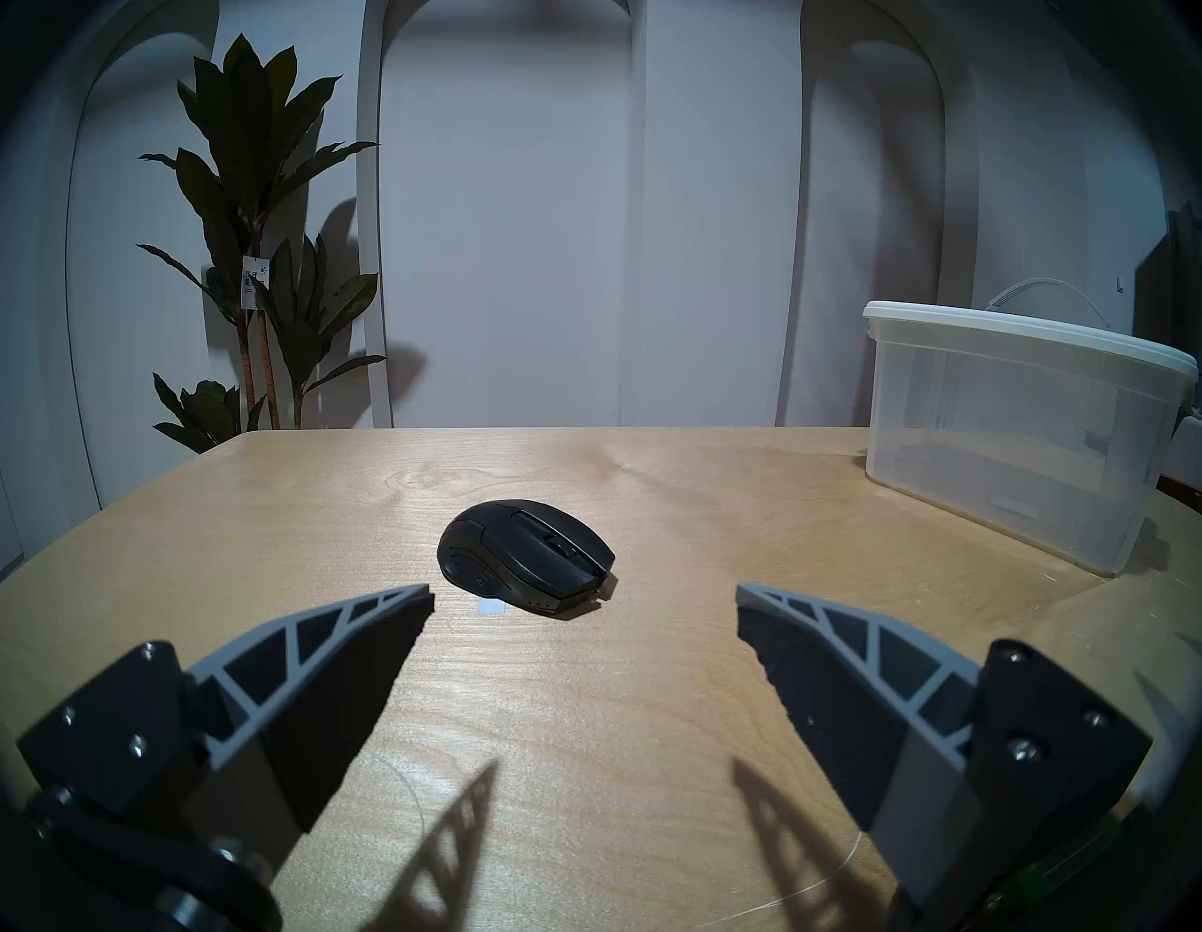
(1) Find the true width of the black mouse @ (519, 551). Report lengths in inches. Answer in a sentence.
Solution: The real width of the black mouse @ (519, 551) is roughly 2.4 inches.
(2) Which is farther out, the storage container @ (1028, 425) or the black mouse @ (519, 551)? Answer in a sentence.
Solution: For the storage container @ (1028, 425) versus the black mouse @ (519, 551), the deeper object is the storage container.
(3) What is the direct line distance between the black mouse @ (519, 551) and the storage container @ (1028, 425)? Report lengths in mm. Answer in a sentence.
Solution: In the real scene, the black mouse @ (519, 551) and the storage container @ (1028, 425) are separated by 373 millimetres, point to point.
